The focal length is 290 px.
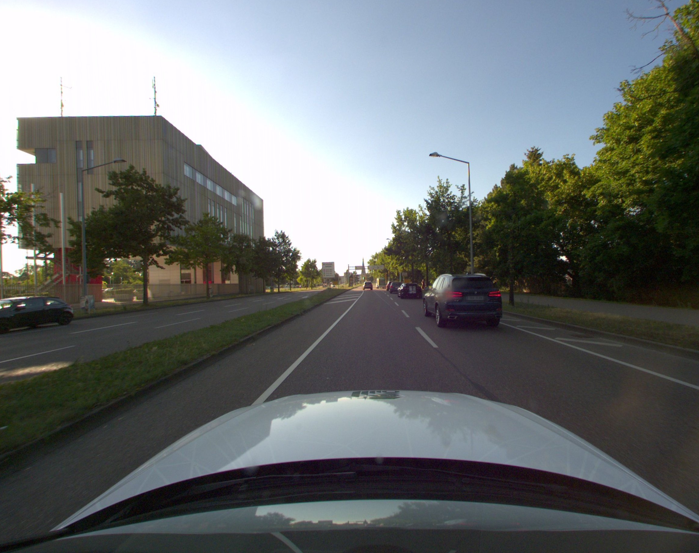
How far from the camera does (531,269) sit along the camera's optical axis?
21.1m

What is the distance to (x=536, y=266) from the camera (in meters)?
21.0

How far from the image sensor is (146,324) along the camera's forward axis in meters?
13.2

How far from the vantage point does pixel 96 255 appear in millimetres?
23926

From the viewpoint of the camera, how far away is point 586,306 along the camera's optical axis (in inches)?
495

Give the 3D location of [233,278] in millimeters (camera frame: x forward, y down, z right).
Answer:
(61036, 341, -23001)

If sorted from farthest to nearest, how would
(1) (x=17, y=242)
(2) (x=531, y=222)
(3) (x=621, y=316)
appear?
(1) (x=17, y=242) > (2) (x=531, y=222) > (3) (x=621, y=316)

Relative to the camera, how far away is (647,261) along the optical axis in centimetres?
1463

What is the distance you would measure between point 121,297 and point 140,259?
761cm

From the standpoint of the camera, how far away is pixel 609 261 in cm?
1381

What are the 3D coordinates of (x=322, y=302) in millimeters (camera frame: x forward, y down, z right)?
(20914, 1797, -1793)

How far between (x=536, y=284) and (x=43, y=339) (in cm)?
3843

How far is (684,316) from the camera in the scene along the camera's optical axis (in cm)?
861

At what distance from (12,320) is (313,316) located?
12521 mm

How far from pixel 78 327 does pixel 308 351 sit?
44.0 feet

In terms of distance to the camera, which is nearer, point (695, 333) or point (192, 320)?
point (695, 333)

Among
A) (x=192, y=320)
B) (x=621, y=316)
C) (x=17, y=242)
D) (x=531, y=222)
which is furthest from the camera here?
(x=17, y=242)

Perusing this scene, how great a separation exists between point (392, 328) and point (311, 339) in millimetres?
2772

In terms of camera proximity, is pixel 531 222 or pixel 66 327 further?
pixel 66 327

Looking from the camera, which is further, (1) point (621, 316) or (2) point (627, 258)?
(2) point (627, 258)

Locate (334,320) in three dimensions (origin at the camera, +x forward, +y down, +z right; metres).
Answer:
(11.44, 1.70, -0.54)

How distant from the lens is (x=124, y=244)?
23348mm

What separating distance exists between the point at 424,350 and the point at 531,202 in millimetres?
11165
